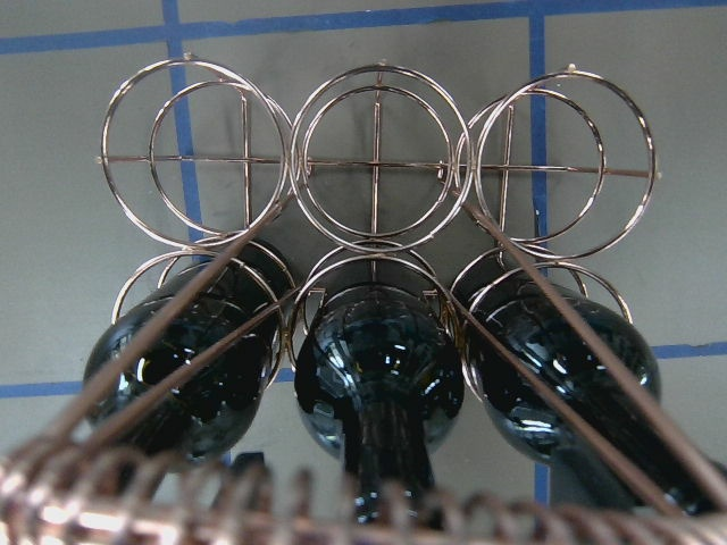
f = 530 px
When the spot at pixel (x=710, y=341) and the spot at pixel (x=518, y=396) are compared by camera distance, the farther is the spot at pixel (x=710, y=341).
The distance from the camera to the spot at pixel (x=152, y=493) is 16.1 centimetres.
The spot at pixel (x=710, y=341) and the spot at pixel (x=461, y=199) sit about 24.1 centimetres from each other.
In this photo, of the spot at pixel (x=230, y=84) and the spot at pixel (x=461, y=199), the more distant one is the spot at pixel (x=230, y=84).
